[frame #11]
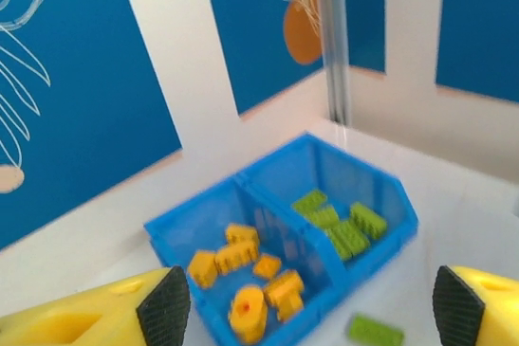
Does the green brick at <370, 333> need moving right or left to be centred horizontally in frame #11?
Left
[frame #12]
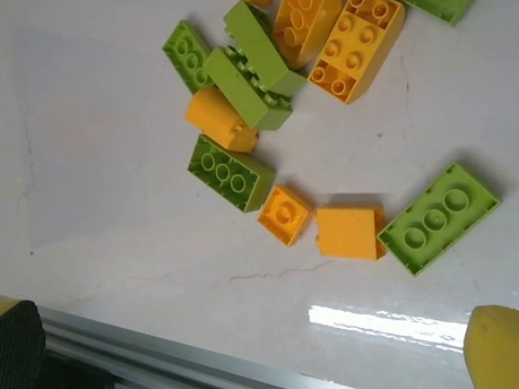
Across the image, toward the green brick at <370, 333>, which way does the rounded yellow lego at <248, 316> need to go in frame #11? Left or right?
Right
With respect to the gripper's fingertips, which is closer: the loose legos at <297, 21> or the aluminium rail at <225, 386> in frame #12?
The loose legos
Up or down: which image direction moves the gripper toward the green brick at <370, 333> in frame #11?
Down
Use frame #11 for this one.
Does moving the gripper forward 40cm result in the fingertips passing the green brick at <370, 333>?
Yep
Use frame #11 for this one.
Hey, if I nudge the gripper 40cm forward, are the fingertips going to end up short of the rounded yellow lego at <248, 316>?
Nope
